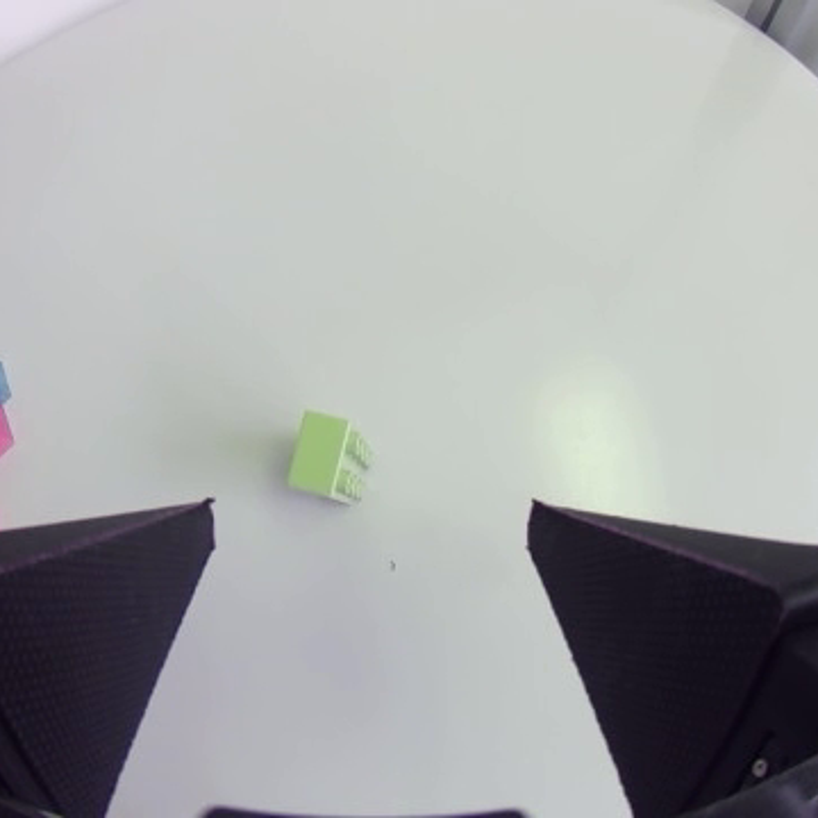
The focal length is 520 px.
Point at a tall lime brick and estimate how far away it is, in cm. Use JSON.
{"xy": [330, 455], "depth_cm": 19.8}
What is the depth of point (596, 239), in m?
0.282
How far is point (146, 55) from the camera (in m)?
0.379
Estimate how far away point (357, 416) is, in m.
0.266
